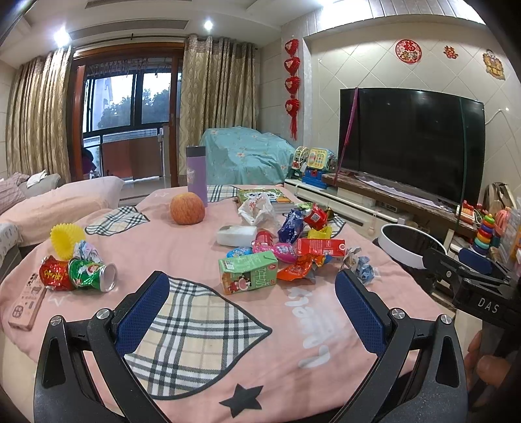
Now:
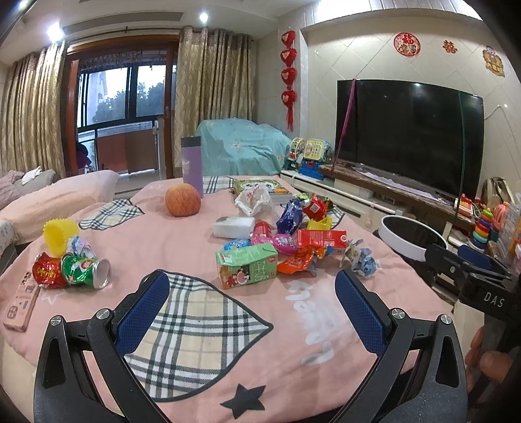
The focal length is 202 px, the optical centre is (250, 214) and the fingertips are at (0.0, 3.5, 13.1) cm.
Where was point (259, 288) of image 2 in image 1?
[259, 294]
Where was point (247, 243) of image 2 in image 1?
[249, 251]
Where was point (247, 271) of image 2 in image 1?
[248, 277]
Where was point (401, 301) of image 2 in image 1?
[400, 303]
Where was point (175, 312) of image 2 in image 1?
[178, 315]
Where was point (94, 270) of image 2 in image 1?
[101, 274]
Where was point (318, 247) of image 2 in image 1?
[318, 255]
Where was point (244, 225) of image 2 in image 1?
[246, 233]
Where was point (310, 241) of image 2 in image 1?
[310, 250]
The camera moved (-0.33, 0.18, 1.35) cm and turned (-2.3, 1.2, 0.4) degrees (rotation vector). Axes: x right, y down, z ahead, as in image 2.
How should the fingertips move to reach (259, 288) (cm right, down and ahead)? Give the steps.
Same point in image 1: (259, 294)
Lens distortion: small
With the camera's turn undone = (259, 294) rotated by (2.3, -1.2, -0.4) degrees = (255, 285)
Parallax in x = 255 - 259 = -4 px, too small to triangulate
Depth by eye ≈ 27.3 cm
Right of the camera ≈ 1.2 cm
Down from the camera ≈ 10.5 cm
Offset = (right, down, depth) - fingertips = (1.2, 10.5, 27.3) - (0.0, 3.5, 13.1) = (1.2, 7.0, 14.2) cm
Would the fingertips close on that exact spot? no
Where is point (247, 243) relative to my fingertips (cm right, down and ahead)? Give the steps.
Same point in image 1: (249, 251)
Lens distortion: small
With the camera's turn undone = (249, 251) rotated by (2.3, -1.2, -0.4) degrees = (245, 243)
Parallax in x = 245 - 247 = -2 px, too small to triangulate
Depth by eye ≈ 36.3 cm
Right of the camera ≈ -0.5 cm
Down from the camera ≈ 5.4 cm
Offset = (right, down, depth) - fingertips = (-0.5, 5.4, 36.3) - (0.0, 3.5, 13.1) = (-0.5, 1.9, 23.2) cm
Would the fingertips close on that exact spot? no
